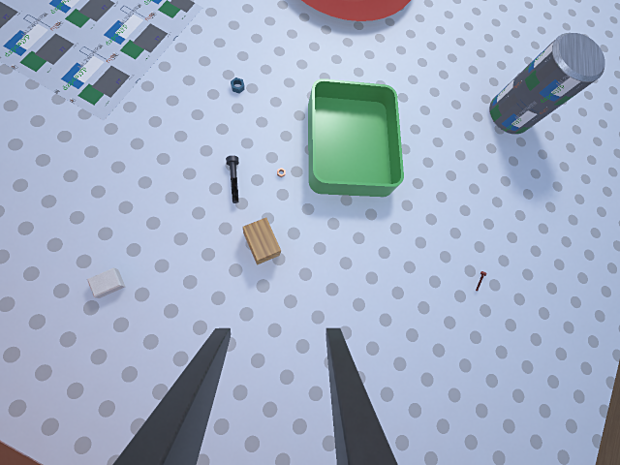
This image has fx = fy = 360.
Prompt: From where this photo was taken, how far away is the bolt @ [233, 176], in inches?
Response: Looks like 16.5 inches.

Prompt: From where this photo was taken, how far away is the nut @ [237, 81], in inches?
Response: Looks like 18.1 inches.

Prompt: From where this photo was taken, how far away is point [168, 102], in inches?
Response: Looks like 17.5 inches.

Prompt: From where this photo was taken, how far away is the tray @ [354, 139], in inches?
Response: Looks like 18.4 inches.

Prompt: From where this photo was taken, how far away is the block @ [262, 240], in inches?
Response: Looks like 15.3 inches.

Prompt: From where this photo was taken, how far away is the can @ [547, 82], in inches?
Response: Looks like 16.4 inches.

